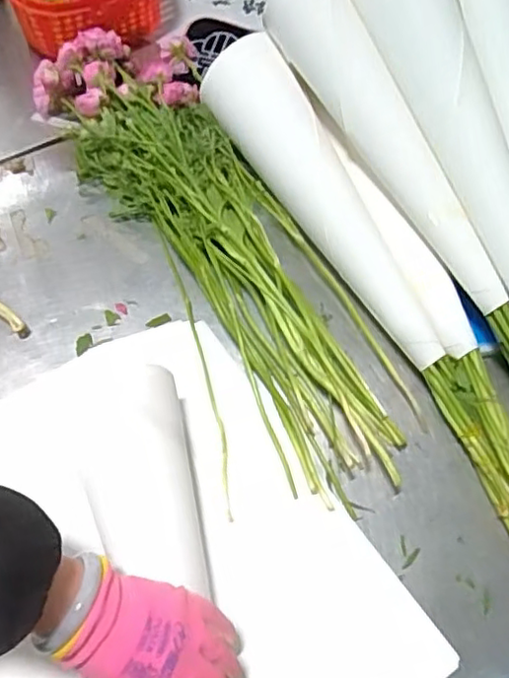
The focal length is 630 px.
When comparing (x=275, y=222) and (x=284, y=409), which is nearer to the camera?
(x=284, y=409)

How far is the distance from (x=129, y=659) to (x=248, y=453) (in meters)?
0.220

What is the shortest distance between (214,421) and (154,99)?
1.324ft

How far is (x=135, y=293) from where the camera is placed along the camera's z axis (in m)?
0.645

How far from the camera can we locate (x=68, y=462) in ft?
1.883

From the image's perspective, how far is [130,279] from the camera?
65.5 centimetres

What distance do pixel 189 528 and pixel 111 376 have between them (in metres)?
0.162

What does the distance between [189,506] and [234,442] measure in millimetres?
70

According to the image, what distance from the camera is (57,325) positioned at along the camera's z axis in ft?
2.058

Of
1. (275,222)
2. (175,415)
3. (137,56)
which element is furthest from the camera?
(137,56)

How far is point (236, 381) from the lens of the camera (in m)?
0.601

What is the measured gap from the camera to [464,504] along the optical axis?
57.1cm

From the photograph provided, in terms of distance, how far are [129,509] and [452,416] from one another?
1.016ft

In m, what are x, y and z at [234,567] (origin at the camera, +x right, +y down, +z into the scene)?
(-0.018, 0.196, 0.530)

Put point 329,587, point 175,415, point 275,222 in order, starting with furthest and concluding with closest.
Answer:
point 275,222, point 175,415, point 329,587

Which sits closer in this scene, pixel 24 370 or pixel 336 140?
pixel 24 370

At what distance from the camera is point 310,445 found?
0.583m

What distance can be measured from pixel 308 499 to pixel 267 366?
0.432 feet

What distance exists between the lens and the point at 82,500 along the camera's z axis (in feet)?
1.849

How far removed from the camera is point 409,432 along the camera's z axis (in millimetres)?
595

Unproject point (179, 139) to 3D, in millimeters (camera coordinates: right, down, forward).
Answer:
(-83, -217, 688)

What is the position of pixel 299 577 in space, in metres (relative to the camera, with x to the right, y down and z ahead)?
(0.038, 0.204, 0.527)

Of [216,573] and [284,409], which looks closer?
[216,573]
